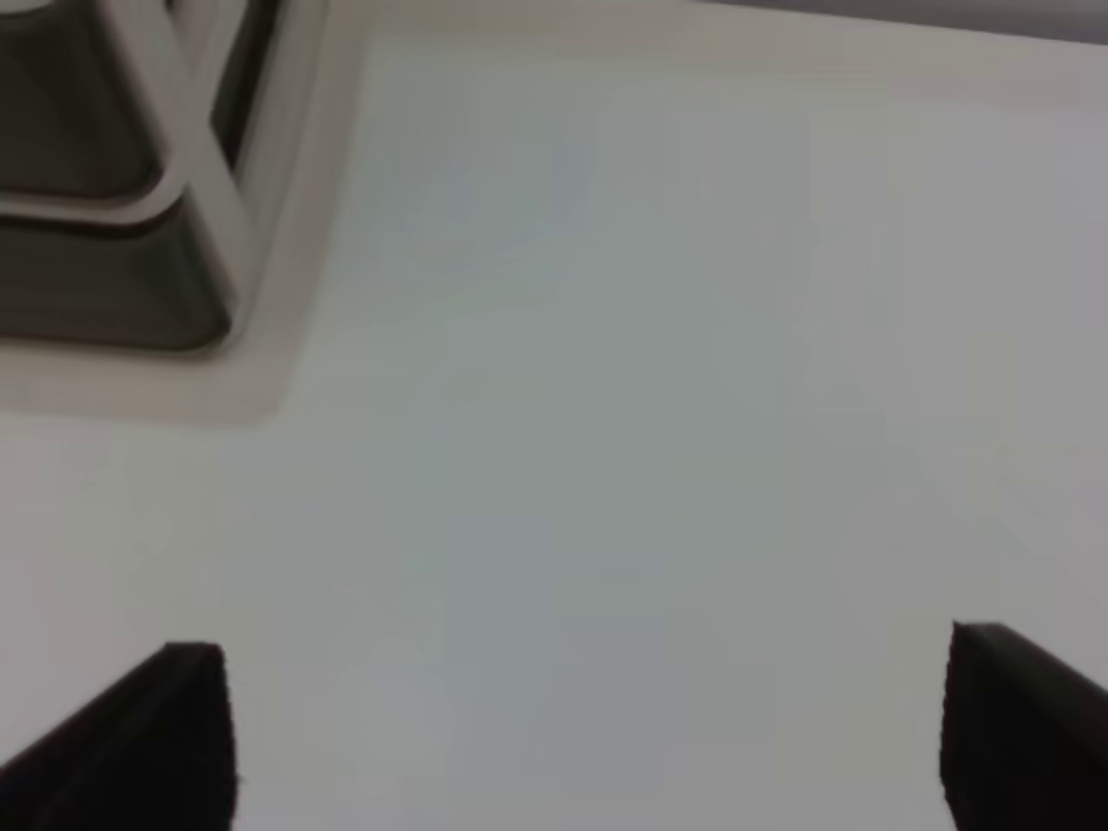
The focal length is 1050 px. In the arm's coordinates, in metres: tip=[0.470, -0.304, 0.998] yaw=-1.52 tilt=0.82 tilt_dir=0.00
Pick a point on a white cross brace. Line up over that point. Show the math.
White cross brace: at (182, 139)
Spot straight below the gripper: (499, 823)
Gap right in the image ~ -0.106 m
Gap up in the image ~ 0.198 m
Image right, in the arm's axes = (cos(yaw), sin(yaw)) = (cos(-1.52), sin(-1.52)) = (0.051, -0.999)
Image up, in the arm's axes = (-sin(yaw), cos(yaw)) = (0.999, 0.051)
Move = gap right * image right + gap up * image up = -0.106 * (0.051, -0.999) + 0.198 * (0.999, 0.051) = (0.192, 0.116) m
Goal = tip + move = (0.470, -0.304) + (0.192, 0.116) = (0.662, -0.188) m
Distance to move = sqrt(0.192**2 + 0.116**2) = 0.224 m
Lined up already (within 0.02 m)? 0.224 >= 0.02, so no
